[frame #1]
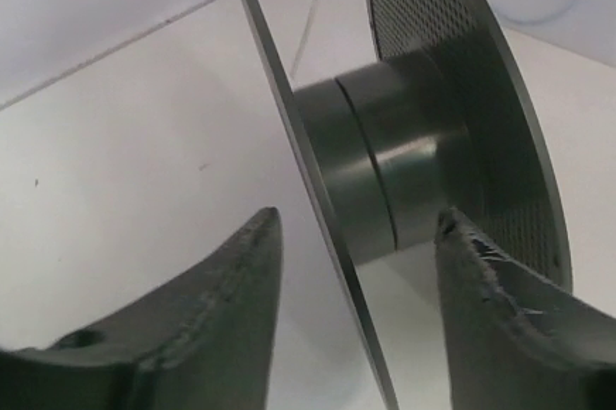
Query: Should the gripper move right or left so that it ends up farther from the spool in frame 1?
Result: Left.
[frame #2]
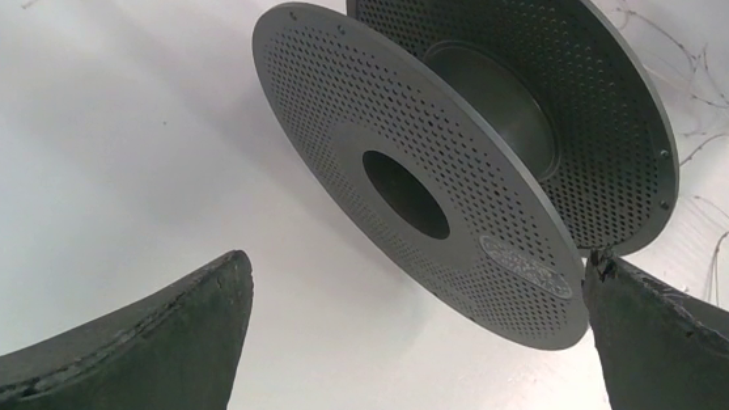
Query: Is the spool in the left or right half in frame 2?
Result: Right.
